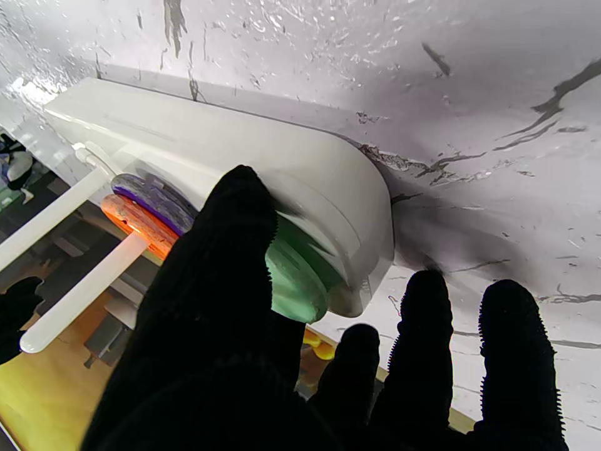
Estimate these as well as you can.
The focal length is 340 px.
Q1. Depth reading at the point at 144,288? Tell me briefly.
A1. 85.9 centimeters from the camera.

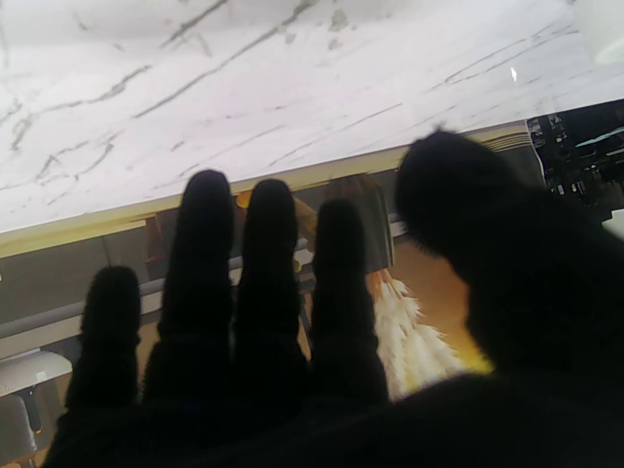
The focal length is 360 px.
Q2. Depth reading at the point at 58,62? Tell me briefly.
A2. 12.0 centimeters from the camera.

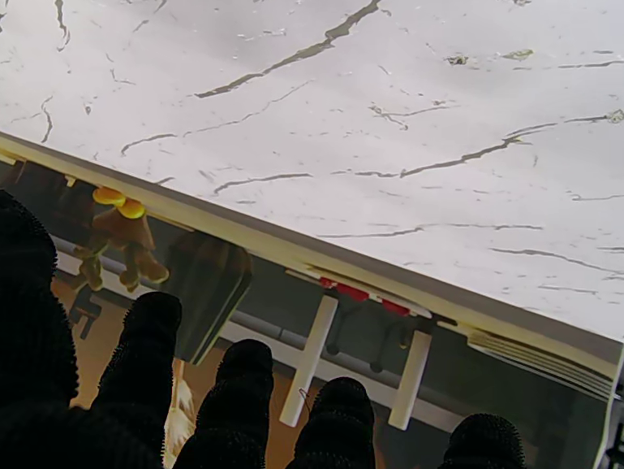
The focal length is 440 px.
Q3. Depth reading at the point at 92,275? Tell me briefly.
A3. 63.9 centimeters from the camera.

